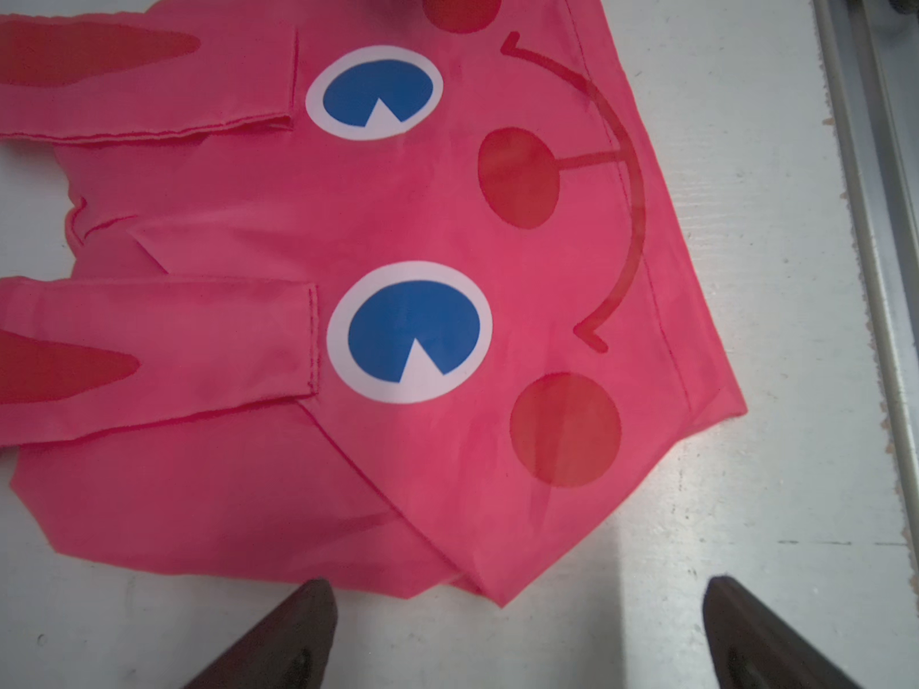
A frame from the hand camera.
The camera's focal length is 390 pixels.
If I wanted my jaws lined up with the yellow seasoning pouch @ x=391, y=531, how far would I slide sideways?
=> No yellow seasoning pouch in view
Locate a pink raincoat with one point.
=> x=422, y=226
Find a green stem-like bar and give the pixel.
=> Green stem-like bar not found
